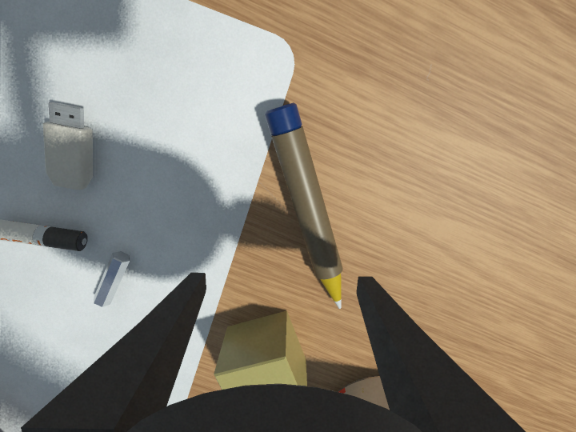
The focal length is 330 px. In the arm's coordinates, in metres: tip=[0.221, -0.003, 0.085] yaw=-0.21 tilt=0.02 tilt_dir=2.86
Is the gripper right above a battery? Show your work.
Battery: pixel (42, 235)
Going straight down, the gripper lands at: (283, 248)
Error right in the picture ≈ -0.121 m
Error up in the picture ≈ 0.008 m
Picture right, in the arm's axes = (cos(yaw), sin(yaw)) = (cos(-0.21), sin(-0.21)) = (0.978, -0.208)
Picture up, in the arm's axes = (-sin(yaw), cos(yaw)) = (0.208, 0.978)
Move = error right * picture right + error up * picture up = -0.121 * (0.978, -0.208) + 0.008 * (0.208, 0.978) = (-0.117, 0.033) m
New position = tip + move = (0.221, -0.003) + (-0.117, 0.033) = (0.104, 0.030) m
Distance to move = sqrt((-0.117)^2 + 0.033^2) = 0.122 m
Lined up (within 0.02 m)? 0.122 >= 0.02, so no
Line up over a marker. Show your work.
Marker: pixel (306, 195)
Going straight down, the gripper lands at: (283, 248)
Error right in the picture ≈ 0.011 m
Error up in the picture ≈ 0.035 m
Picture right, in the arm's axes = (cos(yaw), sin(yaw)) = (cos(-0.21), sin(-0.21)) = (0.978, -0.208)
Picture up, in the arm's axes = (-sin(yaw), cos(yaw)) = (0.208, 0.978)
Move = error right * picture right + error up * picture up = 0.011 * (0.978, -0.208) + 0.035 * (0.208, 0.978) = (0.018, 0.032) m
New position = tip + move = (0.221, -0.003) + (0.018, 0.032) = (0.239, 0.029) m
Distance to move = sqrt(0.018^2 + 0.032^2) = 0.037 m
Already lined up (within 0.02 m)? 0.037 >= 0.02, so no
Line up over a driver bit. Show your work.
Driver bit: pixel (111, 278)
Going straight down, the gripper lands at: (283, 248)
Error right in the picture ≈ -0.092 m
Error up in the picture ≈ -0.016 m
Picture right, in the arm's axes = (cos(yaw), sin(yaw)) = (cos(-0.21), sin(-0.21)) = (0.978, -0.208)
Picture up, in the arm's axes = (-sin(yaw), cos(yaw)) = (0.208, 0.978)
Move = error right * picture right + error up * picture up = -0.092 * (0.978, -0.208) + (-0.016) * (0.208, 0.978) = (-0.093, 0.003) m
New position = tip + move = (0.221, -0.003) + (-0.093, 0.003) = (0.128, 0.000) m
Distance to move = sqrt((-0.093)^2 + 0.003^2) = 0.093 m
Already lined up (within 0.02 m)? 0.093 >= 0.02, so no
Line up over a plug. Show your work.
Plug: pixel (68, 147)
Going straight down, the gripper lands at: (283, 248)
Error right in the picture ≈ -0.099 m
Error up in the picture ≈ 0.052 m
Picture right, in the arm's axes = (cos(yaw), sin(yaw)) = (cos(-0.21), sin(-0.21)) = (0.978, -0.208)
Picture up, in the arm's axes = (-sin(yaw), cos(yaw)) = (0.208, 0.978)
Move = error right * picture right + error up * picture up = -0.099 * (0.978, -0.208) + 0.052 * (0.208, 0.978) = (-0.086, 0.071) m
New position = tip + move = (0.221, -0.003) + (-0.086, 0.071) = (0.135, 0.068) m
Distance to move = sqrt((-0.086)^2 + 0.071^2) = 0.112 m
Already lined up (within 0.02 m)? 0.112 >= 0.02, so no
